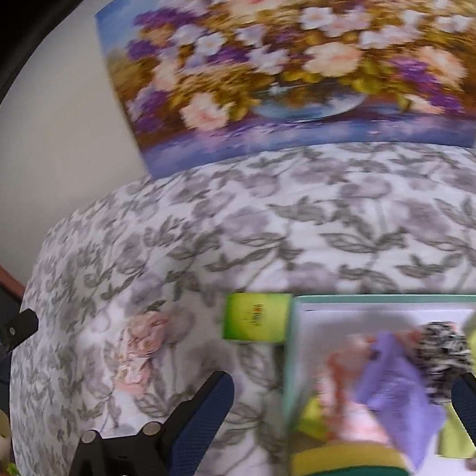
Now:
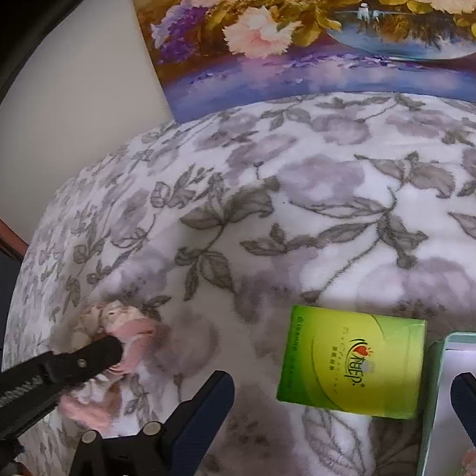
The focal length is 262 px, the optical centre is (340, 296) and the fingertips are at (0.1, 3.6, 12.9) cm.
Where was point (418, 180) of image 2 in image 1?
[302, 216]
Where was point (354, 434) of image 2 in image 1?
[264, 359]
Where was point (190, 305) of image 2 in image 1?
[178, 303]
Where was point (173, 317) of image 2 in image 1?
[168, 311]
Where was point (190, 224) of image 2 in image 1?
[173, 256]
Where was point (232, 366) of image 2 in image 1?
[203, 331]
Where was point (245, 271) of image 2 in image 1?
[207, 281]
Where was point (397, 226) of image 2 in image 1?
[286, 247]
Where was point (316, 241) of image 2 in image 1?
[244, 260]
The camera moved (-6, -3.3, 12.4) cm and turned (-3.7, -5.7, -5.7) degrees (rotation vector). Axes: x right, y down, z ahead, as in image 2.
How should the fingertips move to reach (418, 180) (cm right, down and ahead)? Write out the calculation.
In image 1: (302, 216)
Lens distortion: too large to triangulate
Depth ≈ 16.7 cm
Right of the camera ≈ 5.6 cm
Down from the camera ≈ -8.2 cm
From the fingertips = (right, down, depth) − fingertips = (5.6, -8.2, 16.7) − (0.1, 3.6, 12.9) = (5.5, -11.8, 3.8) cm
Is that point where the fingertips would close? no
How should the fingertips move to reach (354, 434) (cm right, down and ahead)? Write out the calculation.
In image 1: (264, 359)
Lens distortion: too large to triangulate
Depth ≈ 12.1 cm
Right of the camera ≈ 0.7 cm
Down from the camera ≈ 7.1 cm
From the fingertips = (right, down, depth) − fingertips = (0.7, 7.1, 12.1) − (0.1, 3.6, 12.9) = (0.6, 3.5, -0.8) cm
Is that point where the fingertips would close? no
